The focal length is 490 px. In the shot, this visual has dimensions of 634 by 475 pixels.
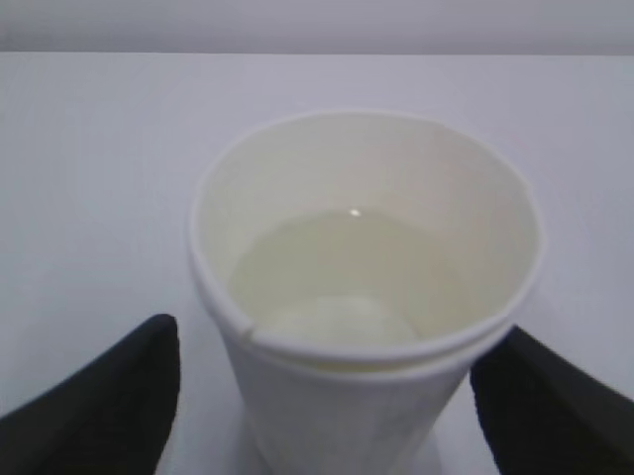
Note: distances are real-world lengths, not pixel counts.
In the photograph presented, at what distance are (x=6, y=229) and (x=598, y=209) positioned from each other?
0.273 m

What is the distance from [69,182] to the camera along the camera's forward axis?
238 mm

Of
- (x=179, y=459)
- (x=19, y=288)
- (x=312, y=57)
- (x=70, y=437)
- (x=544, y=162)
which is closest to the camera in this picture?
(x=70, y=437)

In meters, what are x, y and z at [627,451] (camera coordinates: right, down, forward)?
(0.041, 0.030, 0.065)

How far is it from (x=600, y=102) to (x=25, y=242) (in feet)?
1.129

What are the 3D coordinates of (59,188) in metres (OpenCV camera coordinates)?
(-0.123, -0.016, 0.234)

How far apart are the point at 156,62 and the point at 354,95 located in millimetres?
142

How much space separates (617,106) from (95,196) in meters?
0.322

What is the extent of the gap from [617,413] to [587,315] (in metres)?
0.132

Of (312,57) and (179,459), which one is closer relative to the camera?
(179,459)

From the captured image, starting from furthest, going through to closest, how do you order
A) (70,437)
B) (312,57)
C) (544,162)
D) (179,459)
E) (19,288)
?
(312,57), (544,162), (19,288), (179,459), (70,437)

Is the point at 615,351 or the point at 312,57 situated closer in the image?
the point at 615,351

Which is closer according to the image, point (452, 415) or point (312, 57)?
point (452, 415)

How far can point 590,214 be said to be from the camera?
0.238 m

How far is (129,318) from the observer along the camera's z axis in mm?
180

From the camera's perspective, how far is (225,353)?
17.0 centimetres

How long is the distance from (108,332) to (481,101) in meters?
0.262

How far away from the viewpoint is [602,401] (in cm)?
7.7

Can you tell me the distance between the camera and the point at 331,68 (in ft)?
1.149

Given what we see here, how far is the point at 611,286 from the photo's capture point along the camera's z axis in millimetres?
202

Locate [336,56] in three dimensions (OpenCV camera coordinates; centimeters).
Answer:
(1.4, -12.3, 36.5)

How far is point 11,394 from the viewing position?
0.510 ft

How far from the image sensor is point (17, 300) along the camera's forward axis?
18.3 cm
